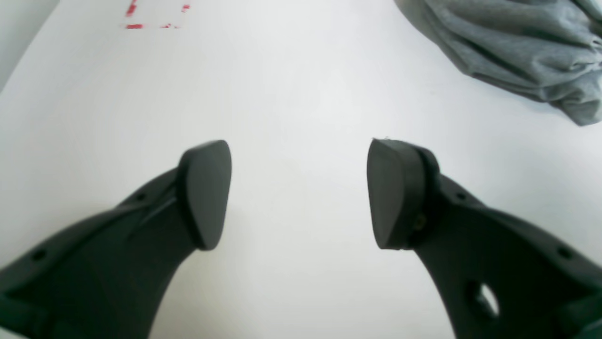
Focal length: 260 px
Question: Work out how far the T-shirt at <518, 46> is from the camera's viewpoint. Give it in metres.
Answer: 0.205

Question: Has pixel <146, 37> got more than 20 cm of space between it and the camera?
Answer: Yep.

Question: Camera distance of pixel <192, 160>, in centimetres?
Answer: 8.1

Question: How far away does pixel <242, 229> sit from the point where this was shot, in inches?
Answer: 7.7

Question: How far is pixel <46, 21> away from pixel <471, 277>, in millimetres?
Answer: 563

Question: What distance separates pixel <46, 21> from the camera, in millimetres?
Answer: 357

